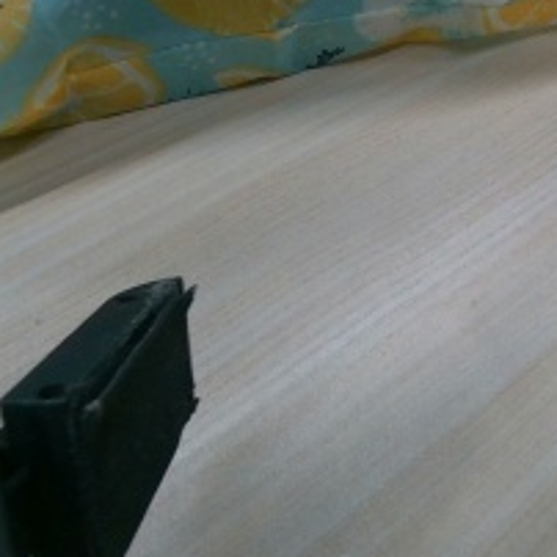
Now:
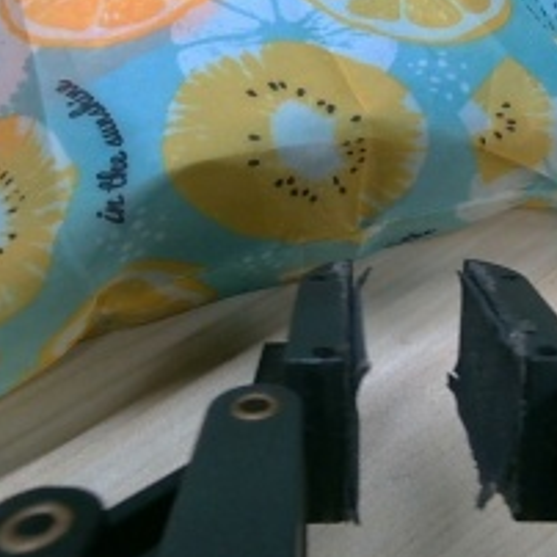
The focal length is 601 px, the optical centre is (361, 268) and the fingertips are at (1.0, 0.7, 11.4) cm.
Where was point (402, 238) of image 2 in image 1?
[317, 55]
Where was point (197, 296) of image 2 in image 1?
[146, 81]
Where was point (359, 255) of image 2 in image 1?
[281, 64]
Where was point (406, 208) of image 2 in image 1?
[312, 12]
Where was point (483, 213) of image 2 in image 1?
[381, 31]
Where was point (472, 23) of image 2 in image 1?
out of view
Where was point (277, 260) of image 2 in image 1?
[210, 53]
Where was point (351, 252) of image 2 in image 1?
[270, 54]
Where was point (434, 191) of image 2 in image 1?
out of view
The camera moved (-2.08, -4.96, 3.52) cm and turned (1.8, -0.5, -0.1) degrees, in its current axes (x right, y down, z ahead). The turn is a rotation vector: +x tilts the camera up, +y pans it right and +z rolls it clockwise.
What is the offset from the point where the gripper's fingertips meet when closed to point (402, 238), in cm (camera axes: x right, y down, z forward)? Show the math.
Match in image 1: (317, 55)
Lens distortion: small
Without the rotation = (317, 55) rotated by (-1.8, 0.5, 0.1) degrees = (323, 76)
Parallax in y = 76 - 238 = -162 px
Pixels from centre = 76 - 268 = -192 px
Depth = (focal length * move down - pixels from centre * move ahead) / parallax = (601 * (-4.96) - (-192) * 3.52) / (-162) = (-2980.96 - (-675.84)) / (-162) = -2305.12 / (-162) = 14.2 cm
Right of the camera = (x - centre x) * depth / focal length = (402 - 361) * 14.2 / 601 = 1.0 cm
Down from the camera = (y - centre y) * depth / focal length = (238 - 268) * 14.2 / 601 = -0.7 cm
From the fingertips = (right, down, depth) - fingertips = (1.0, -0.7, 14.2) - (1.0, 0.7, 11.4) = (0.0, -1.4, 2.8) cm
Between the fingers? no
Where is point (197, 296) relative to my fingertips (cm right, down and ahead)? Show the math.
Match in image 1: (146, 81)
Lens distortion: small
Without the rotation = (146, 81) rotated by (-1.8, 0.5, 0.1) degrees = (154, 102)
Parallax in y = 102 - 296 = -194 px
Pixels from centre = 102 - 268 = -166 px
Depth = (focal length * move down - pixels from centre * move ahead) / parallax = (601 * (-4.96) - (-166) * 3.52) / (-194) = (-2980.96 - (-584.32)) / (-194) = -2396.64 / (-194) = 12.4 cm
Right of the camera = (x - centre x) * depth / focal length = (197 - 361) * 12.4 / 601 = -3.4 cm
Down from the camera = (y - centre y) * depth / focal length = (296 - 268) * 12.4 / 601 = 0.6 cm
From the fingertips = (right, down, depth) - fingertips = (-3.4, 0.6, 12.4) - (1.0, 0.7, 11.4) = (-4.4, -0.1, 1.0) cm
Between the fingers? maybe
